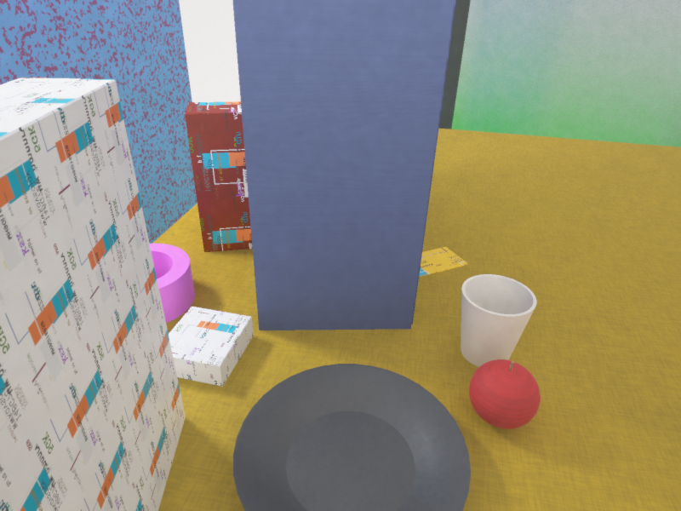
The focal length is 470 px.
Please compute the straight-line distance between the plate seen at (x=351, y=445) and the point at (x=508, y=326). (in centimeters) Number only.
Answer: 18.5
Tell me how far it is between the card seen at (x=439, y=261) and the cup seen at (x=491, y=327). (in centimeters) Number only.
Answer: 22.7
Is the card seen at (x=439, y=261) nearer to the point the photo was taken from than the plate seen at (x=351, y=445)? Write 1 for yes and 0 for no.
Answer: 0
